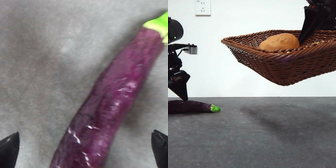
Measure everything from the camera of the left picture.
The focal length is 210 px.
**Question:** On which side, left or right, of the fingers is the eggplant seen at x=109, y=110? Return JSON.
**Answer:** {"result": "right"}

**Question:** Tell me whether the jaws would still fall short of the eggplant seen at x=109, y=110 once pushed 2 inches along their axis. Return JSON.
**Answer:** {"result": false}

